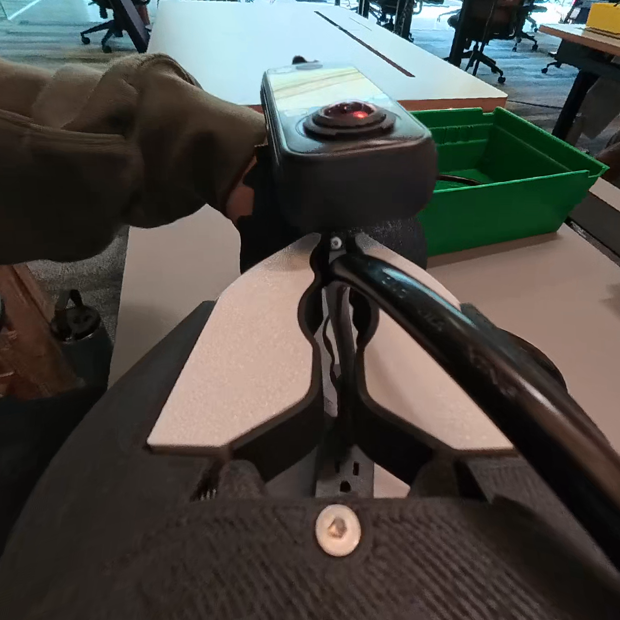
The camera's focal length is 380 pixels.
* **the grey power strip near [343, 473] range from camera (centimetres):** 28
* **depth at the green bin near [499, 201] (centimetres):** 41
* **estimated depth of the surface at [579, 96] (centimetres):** 198
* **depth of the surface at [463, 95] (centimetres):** 75
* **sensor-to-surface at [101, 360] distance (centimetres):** 100
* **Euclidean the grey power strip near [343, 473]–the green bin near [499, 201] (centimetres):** 33
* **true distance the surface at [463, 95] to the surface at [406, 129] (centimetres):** 83
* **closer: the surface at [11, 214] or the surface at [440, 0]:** surface at [11, 214]
